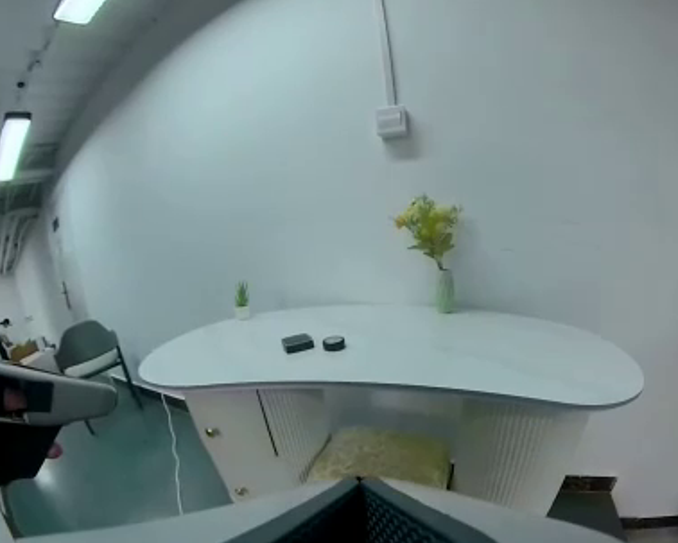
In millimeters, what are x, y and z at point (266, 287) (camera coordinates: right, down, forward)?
(-316, 63, 1181)

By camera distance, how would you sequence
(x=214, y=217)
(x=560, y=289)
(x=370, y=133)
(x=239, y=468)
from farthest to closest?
(x=214, y=217) > (x=370, y=133) > (x=560, y=289) > (x=239, y=468)

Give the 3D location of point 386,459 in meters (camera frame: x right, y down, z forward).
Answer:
(0.119, 0.481, 0.579)

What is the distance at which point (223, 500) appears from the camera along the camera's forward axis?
0.89 metres

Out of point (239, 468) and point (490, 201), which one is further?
point (490, 201)

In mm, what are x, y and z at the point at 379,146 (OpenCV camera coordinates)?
(125, -420, 900)

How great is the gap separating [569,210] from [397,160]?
0.55m

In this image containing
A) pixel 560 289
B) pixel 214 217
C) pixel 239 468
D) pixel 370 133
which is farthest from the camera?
pixel 214 217

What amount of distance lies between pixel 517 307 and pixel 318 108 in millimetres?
968

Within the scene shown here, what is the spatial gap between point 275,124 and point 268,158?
5.34 inches

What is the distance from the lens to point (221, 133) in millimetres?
1188

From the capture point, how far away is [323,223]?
3.356ft

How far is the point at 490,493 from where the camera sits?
1.361ft

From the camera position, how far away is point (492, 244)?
78.1cm

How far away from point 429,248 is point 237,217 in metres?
0.84

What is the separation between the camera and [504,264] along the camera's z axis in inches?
30.29

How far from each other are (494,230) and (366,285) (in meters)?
0.47

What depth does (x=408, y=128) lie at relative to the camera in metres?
0.84

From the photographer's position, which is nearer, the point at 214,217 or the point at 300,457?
the point at 300,457

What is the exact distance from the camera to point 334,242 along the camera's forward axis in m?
1.01

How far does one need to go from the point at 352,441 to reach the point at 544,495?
1.737 feet

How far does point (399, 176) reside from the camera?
0.89 m

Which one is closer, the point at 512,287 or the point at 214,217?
the point at 512,287
